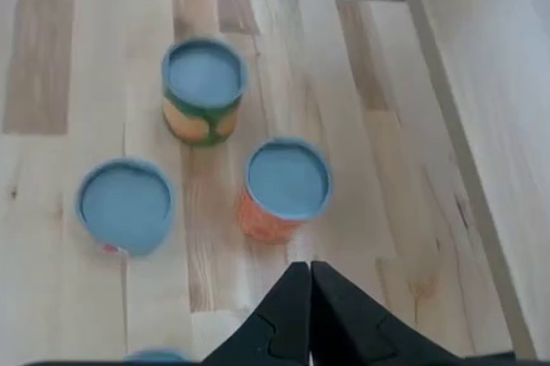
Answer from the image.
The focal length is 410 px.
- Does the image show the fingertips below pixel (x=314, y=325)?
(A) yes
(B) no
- B
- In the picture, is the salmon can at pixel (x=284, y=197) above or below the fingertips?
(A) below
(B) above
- B
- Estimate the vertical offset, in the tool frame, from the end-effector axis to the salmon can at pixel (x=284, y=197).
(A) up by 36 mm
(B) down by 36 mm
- B
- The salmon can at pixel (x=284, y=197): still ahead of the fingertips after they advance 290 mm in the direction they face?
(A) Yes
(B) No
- B
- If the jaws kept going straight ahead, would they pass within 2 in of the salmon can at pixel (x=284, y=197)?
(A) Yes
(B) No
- A
